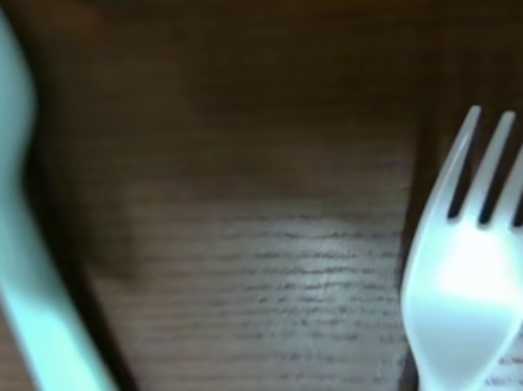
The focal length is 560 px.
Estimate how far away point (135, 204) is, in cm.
11.3
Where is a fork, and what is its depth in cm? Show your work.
Pixel: (476, 259)
Edges: (402, 312), (508, 347)
Span in pixels = sqrt((508 - 402)^2 + (347 - 312)^2) = 112 px
Real span: about 2.3 cm
Distance from the camera = focal length * real span / span in pixels = 560 * 2.3 / 112 = 11.5 cm
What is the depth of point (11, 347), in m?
0.130
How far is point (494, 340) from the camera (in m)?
0.112
